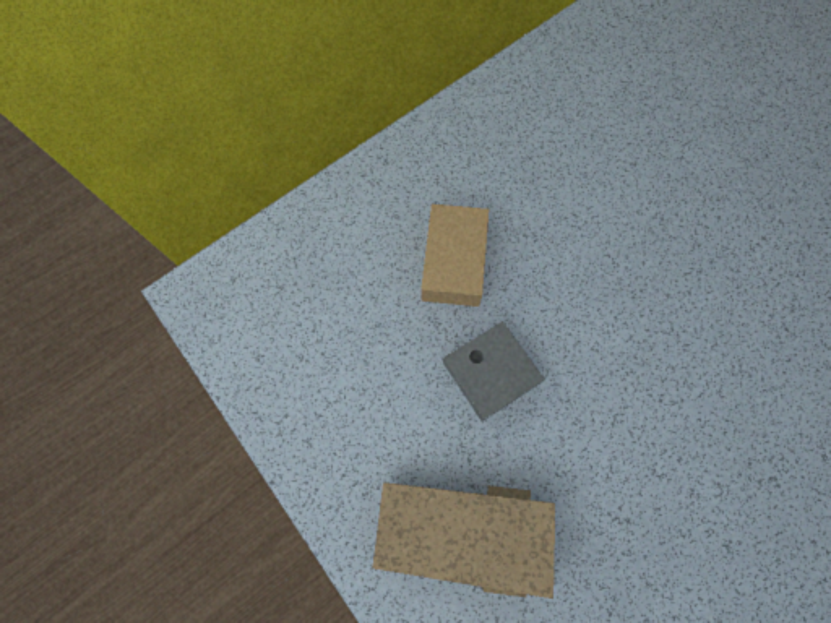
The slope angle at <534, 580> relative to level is 12°.
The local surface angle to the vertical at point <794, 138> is 90°.
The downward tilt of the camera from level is 71°.
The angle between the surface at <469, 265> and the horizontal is 0°.
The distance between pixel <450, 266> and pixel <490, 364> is 9 centimeters.
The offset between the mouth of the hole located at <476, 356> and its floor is 1 centimeter.
